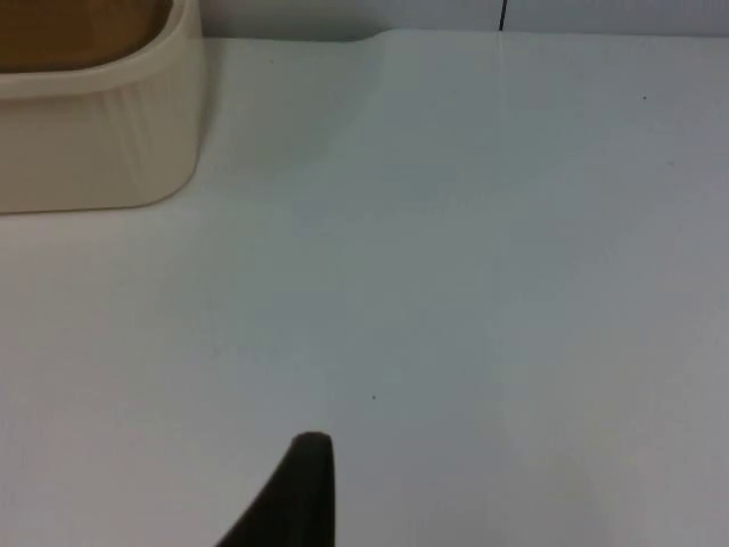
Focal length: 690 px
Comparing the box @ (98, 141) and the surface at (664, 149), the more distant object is the surface at (664, 149).
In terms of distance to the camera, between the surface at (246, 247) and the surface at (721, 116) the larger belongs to the surface at (721, 116).
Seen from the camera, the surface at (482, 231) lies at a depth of 51.9 centimeters.
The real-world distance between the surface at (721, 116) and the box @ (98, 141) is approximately 52.1 centimeters.
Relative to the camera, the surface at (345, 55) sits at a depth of 69.6 centimeters.
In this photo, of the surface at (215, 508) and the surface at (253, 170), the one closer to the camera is the surface at (215, 508).
